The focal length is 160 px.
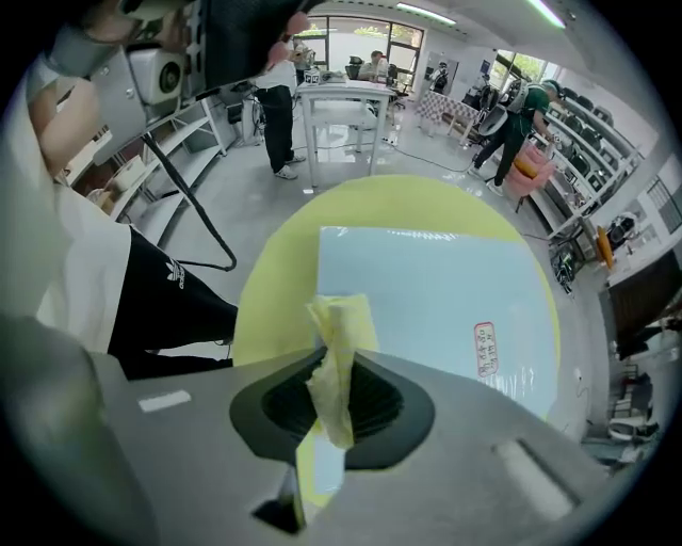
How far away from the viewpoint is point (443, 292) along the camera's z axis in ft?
0.44

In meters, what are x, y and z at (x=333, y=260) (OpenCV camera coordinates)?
(-0.004, -0.008, 0.148)

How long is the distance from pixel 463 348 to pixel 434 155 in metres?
2.67

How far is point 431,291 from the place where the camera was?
13.5 centimetres

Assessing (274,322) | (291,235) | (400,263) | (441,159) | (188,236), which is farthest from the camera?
(441,159)

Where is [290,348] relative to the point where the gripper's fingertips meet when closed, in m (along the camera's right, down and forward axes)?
(-0.044, 0.034, 0.057)

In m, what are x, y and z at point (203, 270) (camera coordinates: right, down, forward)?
(-0.995, 0.009, 0.998)

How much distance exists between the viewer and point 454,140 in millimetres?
2222

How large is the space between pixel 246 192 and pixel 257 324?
158.9 cm

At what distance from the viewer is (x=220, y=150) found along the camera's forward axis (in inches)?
64.93

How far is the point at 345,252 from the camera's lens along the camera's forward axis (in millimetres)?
151

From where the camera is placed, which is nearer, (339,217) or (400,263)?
(400,263)

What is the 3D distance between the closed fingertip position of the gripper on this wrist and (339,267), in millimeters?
68

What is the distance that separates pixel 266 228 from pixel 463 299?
1.25m

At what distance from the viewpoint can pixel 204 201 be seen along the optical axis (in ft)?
4.25

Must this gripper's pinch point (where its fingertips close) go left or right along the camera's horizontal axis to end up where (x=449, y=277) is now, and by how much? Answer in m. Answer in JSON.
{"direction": "right", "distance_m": 0.117}

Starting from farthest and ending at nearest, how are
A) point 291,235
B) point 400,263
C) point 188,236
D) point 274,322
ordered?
1. point 188,236
2. point 291,235
3. point 274,322
4. point 400,263

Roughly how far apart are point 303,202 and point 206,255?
887mm

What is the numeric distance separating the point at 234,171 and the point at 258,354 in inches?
82.68

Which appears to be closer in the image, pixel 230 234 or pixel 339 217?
pixel 339 217

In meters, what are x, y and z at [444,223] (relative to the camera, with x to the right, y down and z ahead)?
(0.185, -0.078, 0.242)

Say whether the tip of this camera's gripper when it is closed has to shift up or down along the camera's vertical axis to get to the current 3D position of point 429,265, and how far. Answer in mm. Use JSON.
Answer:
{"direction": "up", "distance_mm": 57}

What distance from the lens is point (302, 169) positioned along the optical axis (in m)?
1.47

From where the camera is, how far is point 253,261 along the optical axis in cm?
103.6

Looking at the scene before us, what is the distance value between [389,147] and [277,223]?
1785mm

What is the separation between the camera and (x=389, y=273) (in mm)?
142

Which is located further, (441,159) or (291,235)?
(441,159)
